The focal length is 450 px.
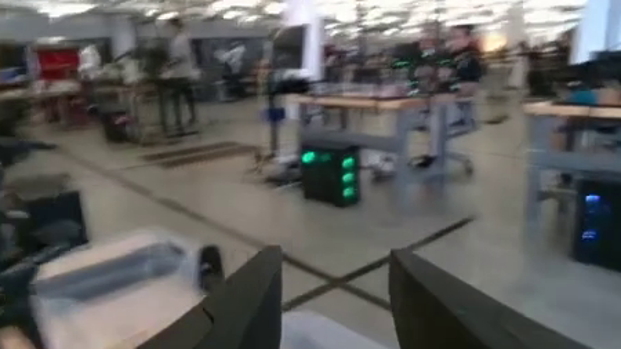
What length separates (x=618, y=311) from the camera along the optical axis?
2040mm

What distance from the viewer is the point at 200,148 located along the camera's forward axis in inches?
219.23

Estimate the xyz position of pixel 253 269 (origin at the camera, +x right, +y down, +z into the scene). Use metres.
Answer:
(-0.011, 0.019, 0.088)

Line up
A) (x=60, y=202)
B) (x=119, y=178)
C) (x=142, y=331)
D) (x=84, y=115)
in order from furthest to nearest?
1. (x=84, y=115)
2. (x=119, y=178)
3. (x=60, y=202)
4. (x=142, y=331)

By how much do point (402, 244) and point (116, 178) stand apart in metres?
3.088

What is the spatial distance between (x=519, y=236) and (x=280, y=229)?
157.3 centimetres

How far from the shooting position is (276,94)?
3.996 m

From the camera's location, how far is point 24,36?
15.604 ft

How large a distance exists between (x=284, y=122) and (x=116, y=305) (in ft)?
14.674

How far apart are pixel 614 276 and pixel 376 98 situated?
1.898 m

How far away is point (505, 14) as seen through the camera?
4.922m

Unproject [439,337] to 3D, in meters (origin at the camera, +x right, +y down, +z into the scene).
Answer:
(0.023, 0.030, 0.081)

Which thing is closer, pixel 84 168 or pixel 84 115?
pixel 84 168

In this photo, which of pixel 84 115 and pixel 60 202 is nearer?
pixel 60 202

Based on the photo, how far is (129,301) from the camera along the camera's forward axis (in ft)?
1.995

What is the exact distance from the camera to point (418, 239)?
2.901 m

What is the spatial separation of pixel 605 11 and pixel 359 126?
2.243m

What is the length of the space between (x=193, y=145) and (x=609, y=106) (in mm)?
4400

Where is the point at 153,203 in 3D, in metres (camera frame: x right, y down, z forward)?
(-1.320, 0.244, 3.743)

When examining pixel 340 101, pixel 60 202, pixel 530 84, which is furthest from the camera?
pixel 530 84

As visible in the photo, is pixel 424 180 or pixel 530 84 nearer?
pixel 424 180

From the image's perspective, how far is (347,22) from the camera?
15.877 feet

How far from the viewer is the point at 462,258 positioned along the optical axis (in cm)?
261.3
